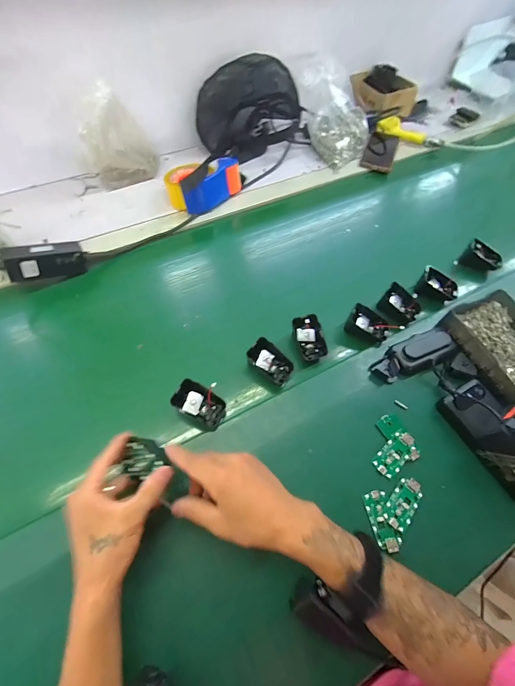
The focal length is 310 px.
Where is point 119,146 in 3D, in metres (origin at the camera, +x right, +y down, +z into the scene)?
(-0.281, -0.399, 0.629)

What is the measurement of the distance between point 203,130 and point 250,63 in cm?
16.9

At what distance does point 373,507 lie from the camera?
38.5 cm

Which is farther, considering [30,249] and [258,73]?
[258,73]

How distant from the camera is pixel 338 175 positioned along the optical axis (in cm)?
75.6

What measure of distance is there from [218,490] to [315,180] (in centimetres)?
70.9

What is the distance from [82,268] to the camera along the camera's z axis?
552 mm

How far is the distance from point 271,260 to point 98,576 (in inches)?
21.60

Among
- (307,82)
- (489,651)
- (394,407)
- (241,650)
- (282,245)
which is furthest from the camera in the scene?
(307,82)

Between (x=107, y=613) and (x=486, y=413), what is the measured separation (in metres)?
0.469

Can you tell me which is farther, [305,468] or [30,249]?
[30,249]

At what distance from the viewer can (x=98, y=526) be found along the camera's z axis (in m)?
0.293

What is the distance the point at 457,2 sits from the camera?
0.886 metres

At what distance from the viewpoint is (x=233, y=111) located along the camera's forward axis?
0.717m

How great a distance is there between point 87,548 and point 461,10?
1.509 meters

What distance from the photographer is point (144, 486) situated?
31.2 cm

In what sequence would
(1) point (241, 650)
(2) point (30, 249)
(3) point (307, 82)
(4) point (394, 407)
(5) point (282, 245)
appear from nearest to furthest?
1. (1) point (241, 650)
2. (4) point (394, 407)
3. (2) point (30, 249)
4. (5) point (282, 245)
5. (3) point (307, 82)

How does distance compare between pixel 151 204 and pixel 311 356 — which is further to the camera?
pixel 151 204

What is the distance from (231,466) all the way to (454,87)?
136.3cm

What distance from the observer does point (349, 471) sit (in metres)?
0.406

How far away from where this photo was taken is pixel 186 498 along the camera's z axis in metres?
0.328

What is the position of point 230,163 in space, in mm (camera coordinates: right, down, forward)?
(-57, -373, 645)

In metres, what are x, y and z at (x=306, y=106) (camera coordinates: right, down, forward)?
(0.117, -0.562, 0.734)
